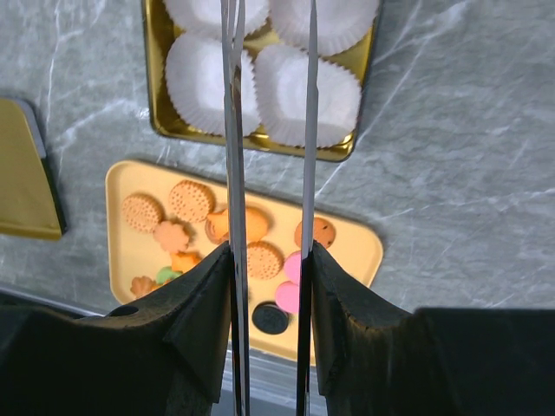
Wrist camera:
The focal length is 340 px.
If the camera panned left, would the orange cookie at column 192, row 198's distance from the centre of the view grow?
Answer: no
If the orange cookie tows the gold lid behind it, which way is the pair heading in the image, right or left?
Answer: right
